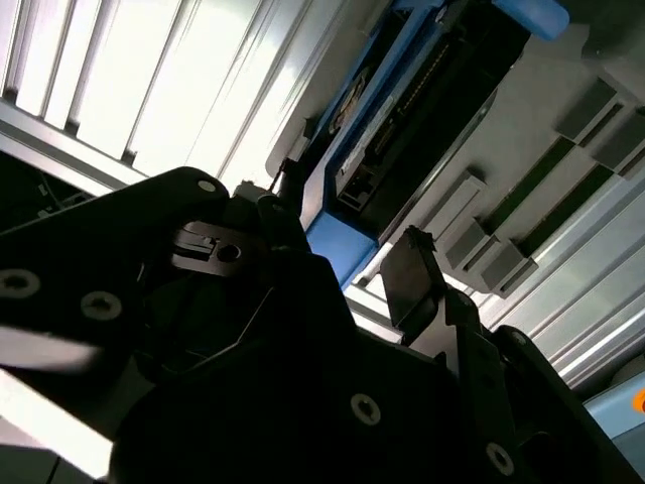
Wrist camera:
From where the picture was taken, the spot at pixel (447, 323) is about 10 centimetres away.
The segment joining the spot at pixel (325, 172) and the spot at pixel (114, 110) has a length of 19 centimetres.
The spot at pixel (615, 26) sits 11 centimetres from the camera.
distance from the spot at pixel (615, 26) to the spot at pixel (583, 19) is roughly 2 centimetres
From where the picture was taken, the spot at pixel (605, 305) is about 34 centimetres away.
